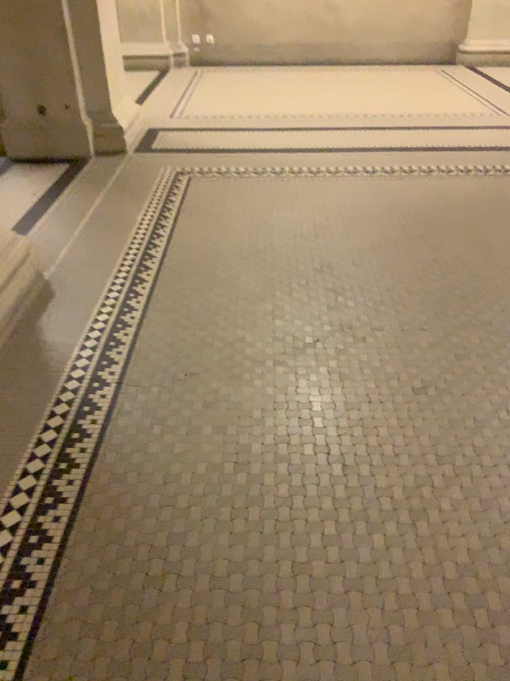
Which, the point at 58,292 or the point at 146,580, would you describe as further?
the point at 58,292

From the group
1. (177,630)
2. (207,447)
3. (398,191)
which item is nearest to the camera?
(177,630)

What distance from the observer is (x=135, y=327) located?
2.26 m

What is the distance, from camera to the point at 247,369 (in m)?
2.03

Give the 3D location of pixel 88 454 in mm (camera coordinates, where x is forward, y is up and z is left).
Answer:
(1681, -364, 497)

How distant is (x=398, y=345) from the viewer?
2.13m

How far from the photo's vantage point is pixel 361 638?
1.22m

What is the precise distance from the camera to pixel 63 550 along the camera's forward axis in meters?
1.41

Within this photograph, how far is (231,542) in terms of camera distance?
1.42 metres

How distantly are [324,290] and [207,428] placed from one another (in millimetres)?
990

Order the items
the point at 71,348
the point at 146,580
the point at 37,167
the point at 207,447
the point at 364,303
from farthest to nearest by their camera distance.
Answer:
1. the point at 37,167
2. the point at 364,303
3. the point at 71,348
4. the point at 207,447
5. the point at 146,580

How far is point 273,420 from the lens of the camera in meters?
1.80

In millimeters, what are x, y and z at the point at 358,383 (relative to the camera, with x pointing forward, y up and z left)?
(1951, -173, -364)

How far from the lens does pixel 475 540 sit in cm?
142

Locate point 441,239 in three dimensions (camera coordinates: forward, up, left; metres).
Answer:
(2.92, 0.49, -0.97)

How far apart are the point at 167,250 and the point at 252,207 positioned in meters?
0.71

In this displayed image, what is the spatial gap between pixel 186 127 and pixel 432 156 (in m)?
2.05

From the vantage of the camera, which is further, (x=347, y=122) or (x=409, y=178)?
(x=347, y=122)

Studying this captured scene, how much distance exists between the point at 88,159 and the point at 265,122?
5.25 ft

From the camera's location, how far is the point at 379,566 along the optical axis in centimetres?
136

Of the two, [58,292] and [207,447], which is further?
[58,292]

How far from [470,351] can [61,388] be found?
148 cm

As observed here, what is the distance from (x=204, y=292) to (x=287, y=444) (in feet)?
3.23
